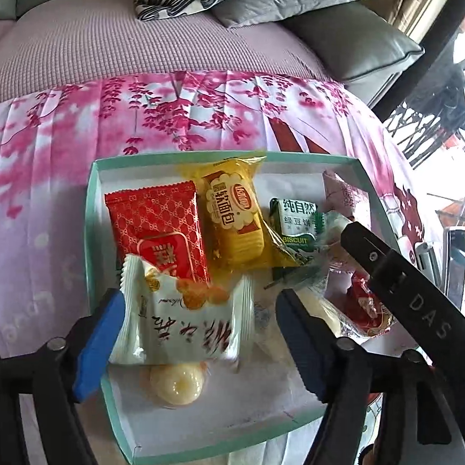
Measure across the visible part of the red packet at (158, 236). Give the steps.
Actual size ≈ 5.5 cm
Edge pixels: (117, 244), (200, 230)
Size in the image = √((200 − 117)² + (244 − 230)²) = 84 px
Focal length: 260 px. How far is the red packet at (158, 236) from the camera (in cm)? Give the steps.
Depth = focal length × actual size / size in the image = 260 × 5.5 / 84 = 17.0 cm
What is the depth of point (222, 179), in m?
0.186
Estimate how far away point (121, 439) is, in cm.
11.8
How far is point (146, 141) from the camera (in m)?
0.250
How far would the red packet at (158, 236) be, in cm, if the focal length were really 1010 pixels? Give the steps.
Depth = focal length × actual size / size in the image = 1010 × 5.5 / 84 = 66.1 cm
